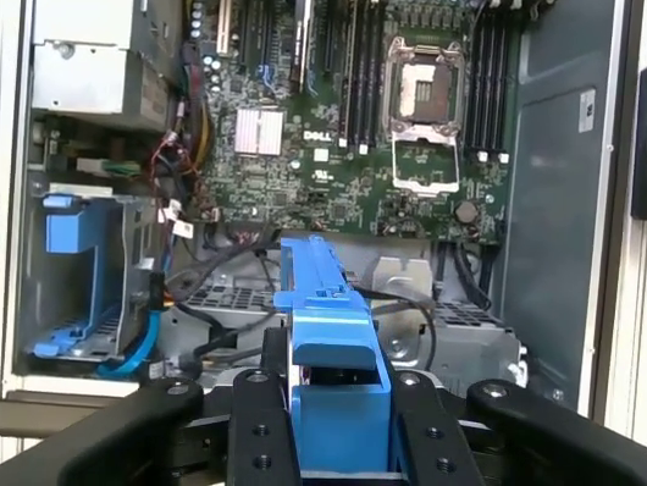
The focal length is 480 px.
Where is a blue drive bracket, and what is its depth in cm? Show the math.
Location: (342, 436)
Edges: (292, 360), (379, 348)
Apparent size = sqrt((379 - 292)^2 + (360 - 348)^2) = 88 px
Real size: about 1.9 cm
Distance from the camera = focal length * real size / apparent size = 480 * 1.9 / 88 = 10.4 cm
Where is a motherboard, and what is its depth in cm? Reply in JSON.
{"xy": [358, 55], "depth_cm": 46.2}
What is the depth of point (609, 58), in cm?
32.6
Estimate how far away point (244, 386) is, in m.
0.101
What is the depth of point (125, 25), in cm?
31.9
